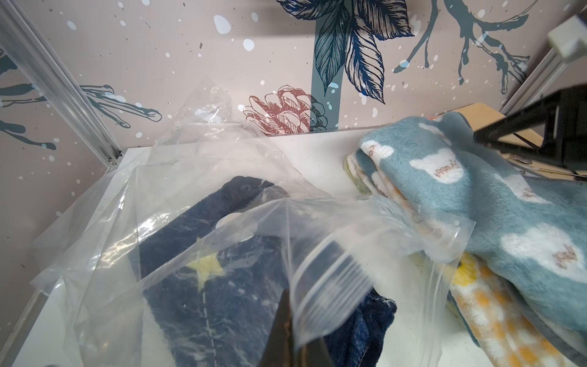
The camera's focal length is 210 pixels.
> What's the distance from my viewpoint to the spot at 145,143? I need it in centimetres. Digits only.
56.9
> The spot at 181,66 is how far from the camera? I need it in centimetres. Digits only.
46.2
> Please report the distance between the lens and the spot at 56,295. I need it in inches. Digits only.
12.6
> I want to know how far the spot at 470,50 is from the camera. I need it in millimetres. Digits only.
549
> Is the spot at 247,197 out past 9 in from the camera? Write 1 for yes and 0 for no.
1
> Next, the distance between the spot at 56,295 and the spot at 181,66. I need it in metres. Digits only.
0.448
